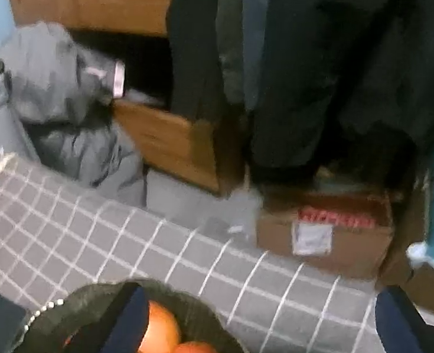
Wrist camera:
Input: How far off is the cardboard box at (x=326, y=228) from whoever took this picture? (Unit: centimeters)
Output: Looks like 65.3 cm.
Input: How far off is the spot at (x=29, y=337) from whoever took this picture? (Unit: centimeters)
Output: Looks like 30.1 cm.
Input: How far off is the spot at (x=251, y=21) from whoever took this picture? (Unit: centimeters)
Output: Looks like 46.9 cm.
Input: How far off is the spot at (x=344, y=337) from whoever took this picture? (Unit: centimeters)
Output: Looks like 28.8 cm.
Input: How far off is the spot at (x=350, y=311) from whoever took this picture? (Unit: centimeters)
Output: Looks like 30.4 cm.
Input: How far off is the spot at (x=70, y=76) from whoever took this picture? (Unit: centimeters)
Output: Looks like 74.2 cm.
